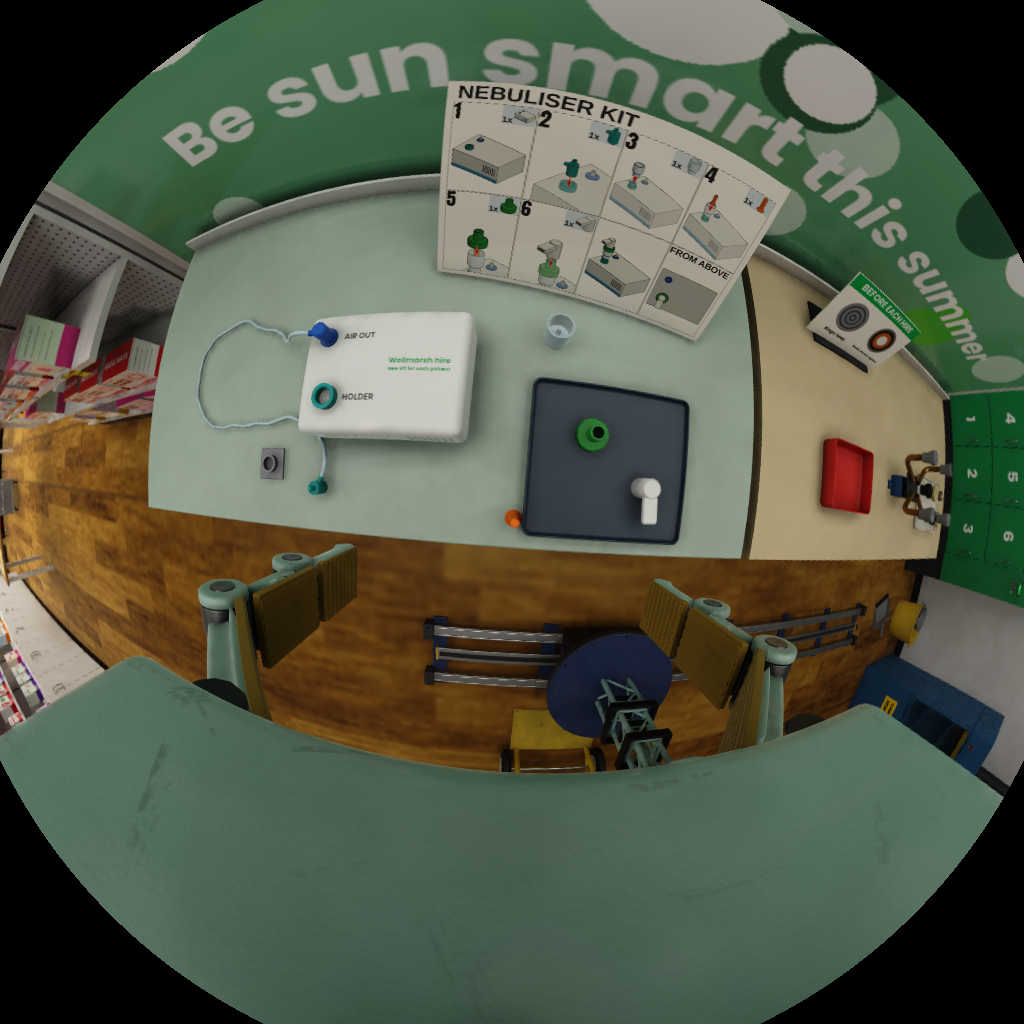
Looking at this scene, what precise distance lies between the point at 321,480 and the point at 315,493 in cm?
2.1

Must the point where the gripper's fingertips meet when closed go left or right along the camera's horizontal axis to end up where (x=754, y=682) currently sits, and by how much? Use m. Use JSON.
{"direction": "right", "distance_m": 0.080}

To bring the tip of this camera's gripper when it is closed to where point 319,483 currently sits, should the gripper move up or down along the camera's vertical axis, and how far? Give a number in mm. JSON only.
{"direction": "up", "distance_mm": 87}

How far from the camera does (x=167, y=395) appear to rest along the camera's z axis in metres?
0.424

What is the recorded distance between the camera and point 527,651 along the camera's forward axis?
134.9 cm

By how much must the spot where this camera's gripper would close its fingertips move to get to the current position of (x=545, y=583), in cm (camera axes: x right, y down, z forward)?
(13.6, 23.3, 112.2)

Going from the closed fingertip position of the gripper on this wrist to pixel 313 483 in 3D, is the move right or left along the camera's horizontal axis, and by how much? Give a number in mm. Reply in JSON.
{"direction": "left", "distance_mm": 279}

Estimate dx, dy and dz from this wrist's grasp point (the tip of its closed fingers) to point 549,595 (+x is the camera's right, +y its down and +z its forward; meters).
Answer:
(0.153, 0.284, 1.129)

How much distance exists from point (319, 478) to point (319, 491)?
1.9 centimetres

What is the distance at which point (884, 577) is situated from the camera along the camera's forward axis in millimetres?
1431

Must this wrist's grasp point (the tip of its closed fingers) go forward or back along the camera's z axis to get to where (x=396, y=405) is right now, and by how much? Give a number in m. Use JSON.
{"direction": "forward", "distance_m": 0.174}

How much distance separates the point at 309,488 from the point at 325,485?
3.4 cm

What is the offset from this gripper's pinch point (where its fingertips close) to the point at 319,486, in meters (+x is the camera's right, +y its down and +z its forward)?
(-0.269, -0.083, 0.241)

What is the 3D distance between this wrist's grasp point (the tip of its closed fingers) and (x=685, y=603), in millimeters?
101

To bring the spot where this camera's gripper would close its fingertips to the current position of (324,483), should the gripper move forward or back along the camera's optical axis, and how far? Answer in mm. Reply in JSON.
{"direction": "forward", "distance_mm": 259}

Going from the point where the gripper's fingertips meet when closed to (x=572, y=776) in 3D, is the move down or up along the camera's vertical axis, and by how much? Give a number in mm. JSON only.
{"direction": "up", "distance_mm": 20}

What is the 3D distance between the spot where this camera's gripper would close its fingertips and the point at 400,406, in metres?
0.272

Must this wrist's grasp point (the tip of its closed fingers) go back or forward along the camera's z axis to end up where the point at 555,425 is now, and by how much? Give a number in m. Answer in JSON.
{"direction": "forward", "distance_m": 0.266}

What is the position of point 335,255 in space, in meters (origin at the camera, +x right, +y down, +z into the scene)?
(-0.302, -0.439, 0.416)

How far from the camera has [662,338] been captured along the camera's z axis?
453 mm
